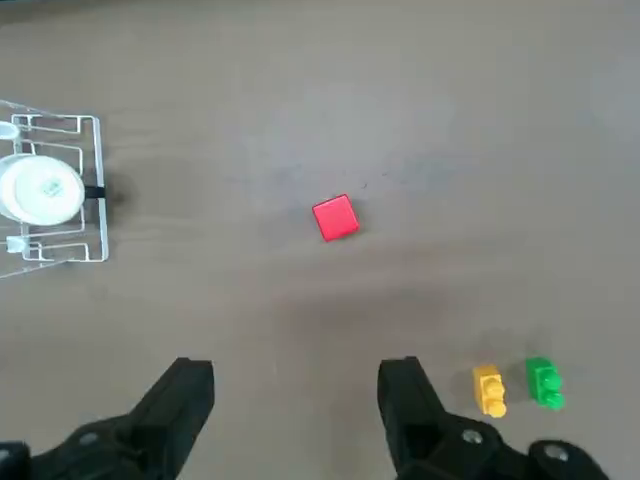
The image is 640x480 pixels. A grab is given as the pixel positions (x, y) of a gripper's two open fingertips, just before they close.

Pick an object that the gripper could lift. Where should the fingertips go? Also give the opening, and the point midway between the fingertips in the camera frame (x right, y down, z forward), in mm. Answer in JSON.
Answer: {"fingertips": [[461, 390], [510, 378]], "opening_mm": 80, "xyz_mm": [261, 225, 617]}

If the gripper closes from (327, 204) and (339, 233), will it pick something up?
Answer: No

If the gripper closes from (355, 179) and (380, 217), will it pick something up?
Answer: No

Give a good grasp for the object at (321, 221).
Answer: [[312, 227], [360, 208]]

